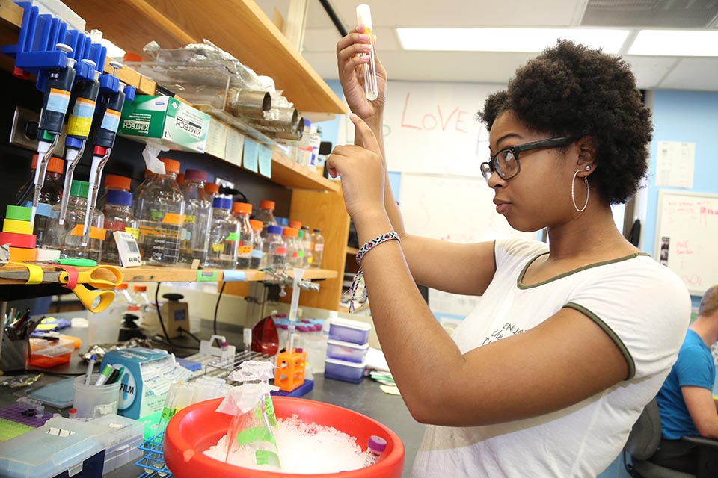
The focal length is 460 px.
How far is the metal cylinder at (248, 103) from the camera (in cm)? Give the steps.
Edge pixels: (225, 102), (271, 107)
Actual size ≈ 13.8 cm
Size in the image = √((271 − 225)² + (107 − 102)²) = 46 px
Depth = focal length × actual size / size in the image = 460 × 13.8 / 46 = 138.0 cm
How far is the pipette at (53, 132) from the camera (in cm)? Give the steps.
Edge pixels: (71, 47), (30, 224)
Actual size ≈ 30.5 cm
Size in the image = √((71 − 30)² + (224 − 47)²) = 182 px
Depth = focal length × actual size / size in the image = 460 × 30.5 / 182 = 77.1 cm
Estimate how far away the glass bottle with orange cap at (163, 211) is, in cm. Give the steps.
Edge pixels: (164, 158), (155, 265)
Actual size ≈ 31.2 cm
Size in the image = √((164 − 155)² + (265 − 158)²) = 107 px
Depth = focal length × actual size / size in the image = 460 × 31.2 / 107 = 134.1 cm
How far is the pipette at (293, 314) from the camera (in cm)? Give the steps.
Edge pixels: (299, 267), (287, 351)
Actual size ≈ 33.7 cm
Size in the image = √((299 − 287)² + (351 − 267)²) = 85 px
Depth = focal length × actual size / size in the image = 460 × 33.7 / 85 = 182.4 cm
